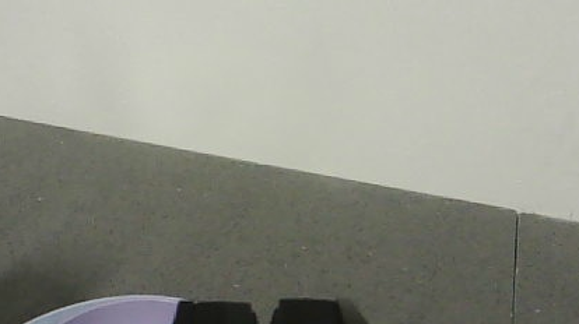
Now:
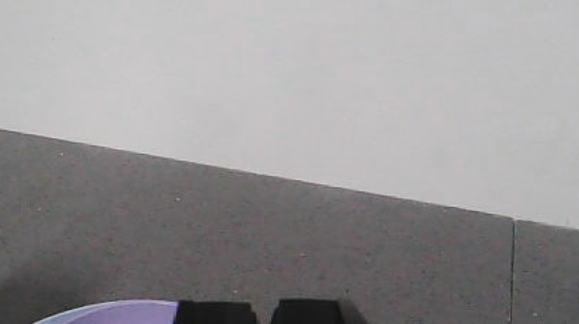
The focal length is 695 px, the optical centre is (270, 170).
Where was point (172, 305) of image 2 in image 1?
[173, 302]
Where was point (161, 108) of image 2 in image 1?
[162, 96]
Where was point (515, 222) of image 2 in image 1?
[518, 215]
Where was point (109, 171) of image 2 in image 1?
[110, 160]
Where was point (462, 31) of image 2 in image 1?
[468, 22]
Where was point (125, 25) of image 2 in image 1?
[125, 13]
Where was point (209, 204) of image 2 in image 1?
[210, 195]
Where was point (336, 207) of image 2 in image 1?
[338, 198]
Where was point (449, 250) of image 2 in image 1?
[452, 244]
